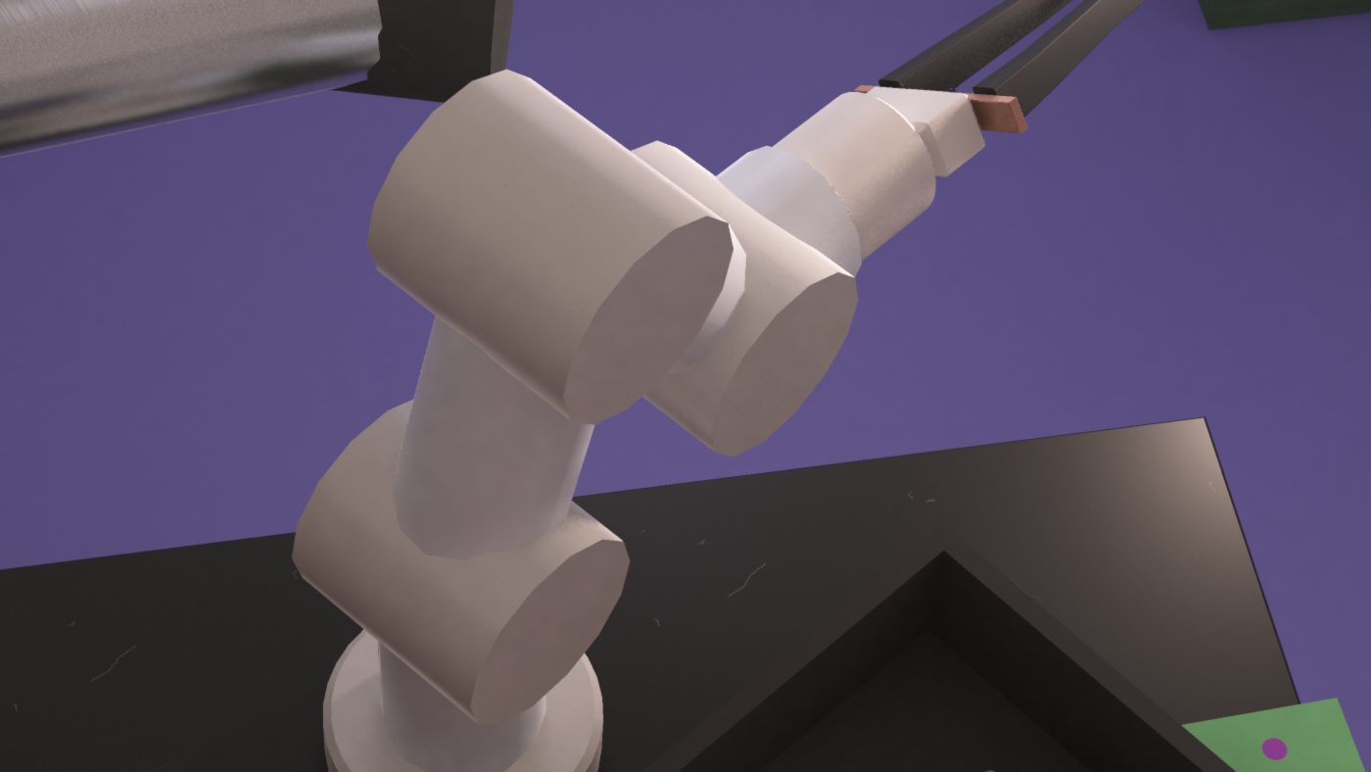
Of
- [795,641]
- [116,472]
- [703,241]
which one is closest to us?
[703,241]

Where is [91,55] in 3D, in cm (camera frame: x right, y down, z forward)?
(-24.5, -13.6, 138.2)

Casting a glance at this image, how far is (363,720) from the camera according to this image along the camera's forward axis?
1566 mm

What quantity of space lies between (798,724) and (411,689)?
0.663 feet

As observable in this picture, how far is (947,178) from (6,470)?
2.498ft

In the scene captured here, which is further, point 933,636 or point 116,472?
point 116,472

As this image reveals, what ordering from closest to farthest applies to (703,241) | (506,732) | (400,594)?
(703,241)
(400,594)
(506,732)

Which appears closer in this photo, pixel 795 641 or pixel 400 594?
pixel 400 594

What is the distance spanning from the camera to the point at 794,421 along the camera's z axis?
2.50 m

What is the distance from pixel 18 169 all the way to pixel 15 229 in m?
0.06

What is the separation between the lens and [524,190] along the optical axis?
130.8cm

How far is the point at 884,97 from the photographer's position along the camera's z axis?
160.2 cm

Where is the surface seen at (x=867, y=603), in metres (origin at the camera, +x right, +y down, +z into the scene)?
(0.085, 0.101, 1.569)

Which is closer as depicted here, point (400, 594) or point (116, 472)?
point (400, 594)

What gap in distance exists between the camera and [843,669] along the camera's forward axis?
5.221 feet

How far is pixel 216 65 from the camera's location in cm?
141.7

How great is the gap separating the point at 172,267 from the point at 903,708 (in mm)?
1083

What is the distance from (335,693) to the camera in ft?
5.16

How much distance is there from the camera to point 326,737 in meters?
1.56

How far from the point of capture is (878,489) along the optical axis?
1699 millimetres

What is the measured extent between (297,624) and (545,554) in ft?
0.86

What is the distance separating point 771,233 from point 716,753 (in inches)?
9.47

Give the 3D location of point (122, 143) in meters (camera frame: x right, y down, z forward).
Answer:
(-0.439, -0.189, 2.621)
